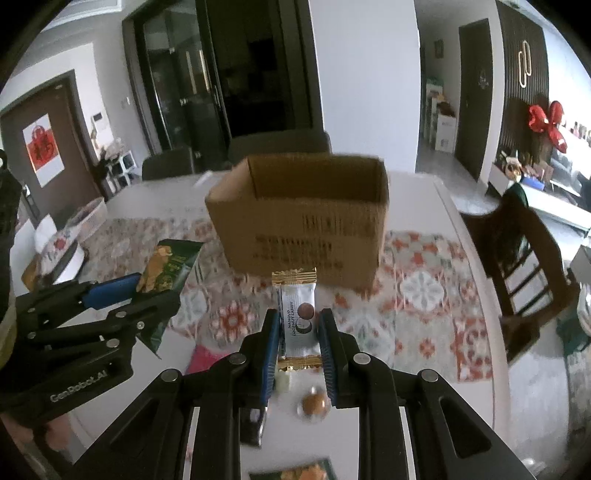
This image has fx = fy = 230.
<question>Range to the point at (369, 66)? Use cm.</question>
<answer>89.4</answer>
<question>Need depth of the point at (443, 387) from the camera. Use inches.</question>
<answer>2.1</answer>
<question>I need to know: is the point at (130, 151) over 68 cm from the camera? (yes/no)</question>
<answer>Yes</answer>
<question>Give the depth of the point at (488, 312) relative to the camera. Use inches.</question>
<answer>10.1</answer>
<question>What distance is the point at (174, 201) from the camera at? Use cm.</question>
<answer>64.2</answer>
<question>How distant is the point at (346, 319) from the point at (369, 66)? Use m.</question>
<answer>1.320</answer>
